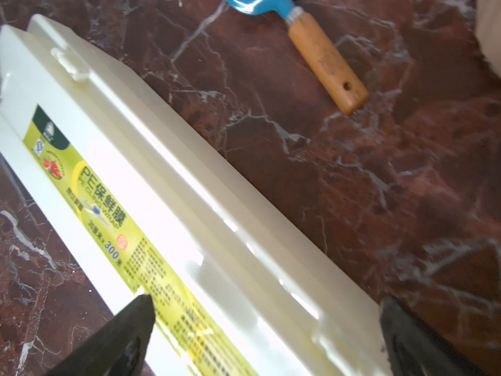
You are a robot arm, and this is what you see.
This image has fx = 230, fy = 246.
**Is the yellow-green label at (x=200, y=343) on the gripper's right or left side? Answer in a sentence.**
To center on the yellow-green label at (x=200, y=343), the arm must translate left.

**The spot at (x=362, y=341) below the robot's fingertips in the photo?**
Yes.

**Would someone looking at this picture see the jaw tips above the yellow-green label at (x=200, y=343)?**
Yes.

